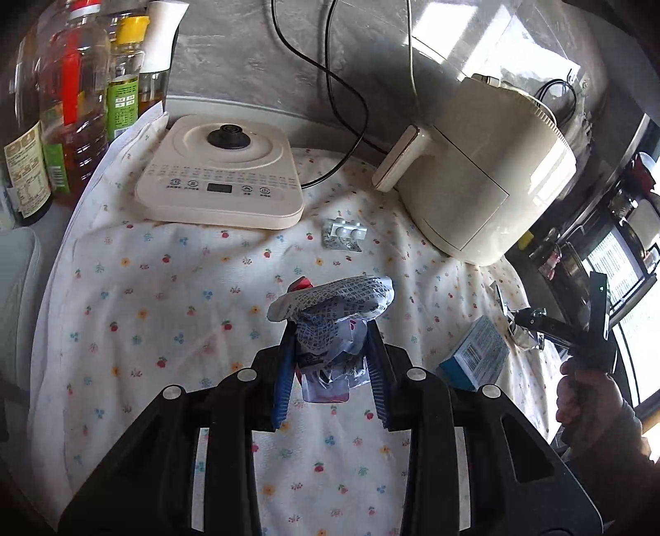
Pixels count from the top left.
<question>Could you tell me the width of the small pill blister pack?</question>
<answer>Roughly 3.1 centimetres.</answer>
<question>From the camera's point of view, is the small pill blister pack or the flowered cloth farther away?</question>
<answer>The small pill blister pack, by depth.</answer>
